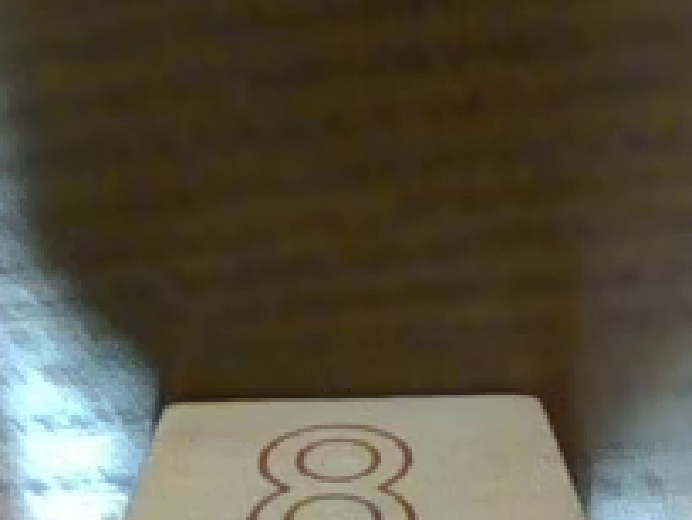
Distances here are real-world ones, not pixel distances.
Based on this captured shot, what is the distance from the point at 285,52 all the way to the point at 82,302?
2.6cm

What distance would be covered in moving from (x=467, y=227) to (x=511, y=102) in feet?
0.033

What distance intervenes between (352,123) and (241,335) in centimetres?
2.0

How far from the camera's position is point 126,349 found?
0.088 m

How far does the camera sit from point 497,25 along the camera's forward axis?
0.247 ft

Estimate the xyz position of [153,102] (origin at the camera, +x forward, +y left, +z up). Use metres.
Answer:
(0.078, 0.014, 0.011)

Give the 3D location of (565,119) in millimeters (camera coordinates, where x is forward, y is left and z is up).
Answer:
(78, -16, 10)

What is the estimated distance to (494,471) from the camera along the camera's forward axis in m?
0.080

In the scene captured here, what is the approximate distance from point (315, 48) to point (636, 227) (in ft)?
0.089

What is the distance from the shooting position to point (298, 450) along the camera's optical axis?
8.3 centimetres

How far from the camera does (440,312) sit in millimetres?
85

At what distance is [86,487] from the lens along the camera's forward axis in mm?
94

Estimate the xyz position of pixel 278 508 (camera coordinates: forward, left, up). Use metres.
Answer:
(0.077, 0.005, -0.018)

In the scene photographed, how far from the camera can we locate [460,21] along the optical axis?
0.075m

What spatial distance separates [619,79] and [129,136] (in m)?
0.035

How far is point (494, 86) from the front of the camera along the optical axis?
77 mm

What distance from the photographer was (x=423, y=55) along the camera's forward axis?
0.076 m
